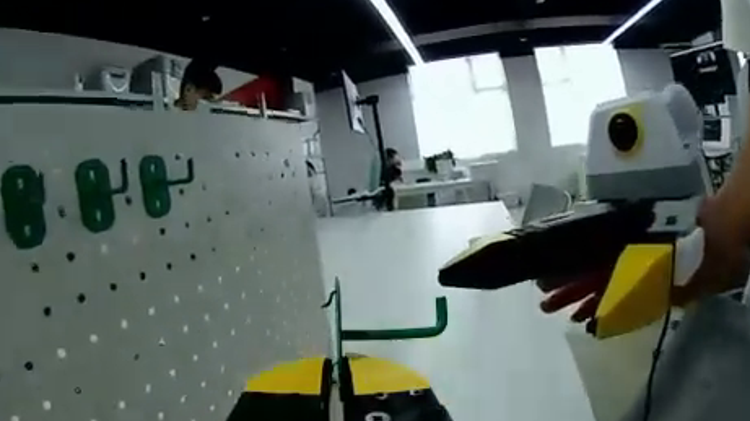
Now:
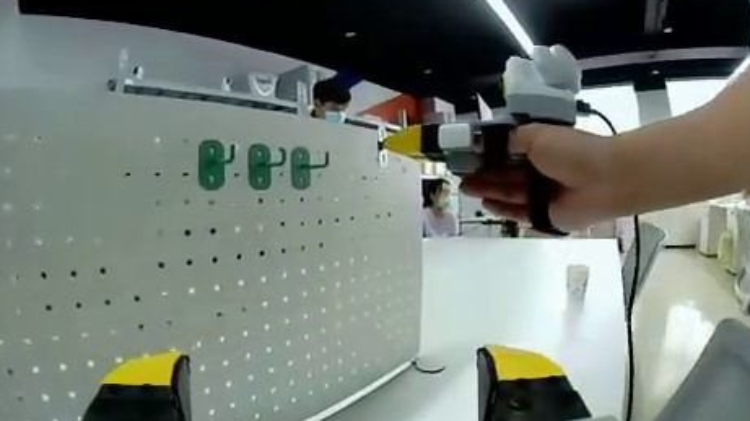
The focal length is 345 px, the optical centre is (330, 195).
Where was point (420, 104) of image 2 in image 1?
[280, 86]
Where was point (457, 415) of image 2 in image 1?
out of view
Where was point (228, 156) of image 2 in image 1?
[47, 189]
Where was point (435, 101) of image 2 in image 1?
[293, 81]
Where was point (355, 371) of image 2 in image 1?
hidden
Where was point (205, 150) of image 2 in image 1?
[11, 184]
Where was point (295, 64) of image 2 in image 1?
[150, 54]
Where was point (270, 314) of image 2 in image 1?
[158, 398]
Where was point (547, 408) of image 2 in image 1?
on the gripper
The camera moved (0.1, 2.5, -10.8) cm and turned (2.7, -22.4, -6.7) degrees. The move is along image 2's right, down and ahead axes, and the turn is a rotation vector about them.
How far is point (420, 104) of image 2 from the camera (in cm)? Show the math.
Same point in image 1: (280, 86)
Lens distortion: small
Without the rotation = (280, 86) rotated by (-2.7, 22.4, 6.7) degrees = (429, 104)
Shift in x = 429 - 420 = 9 px, too small to triangulate
Depth by eye ~ 492.2 cm
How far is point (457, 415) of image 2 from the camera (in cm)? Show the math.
Same point in image 1: out of view, so can't triangulate
Depth by eye ~ 35.1 cm
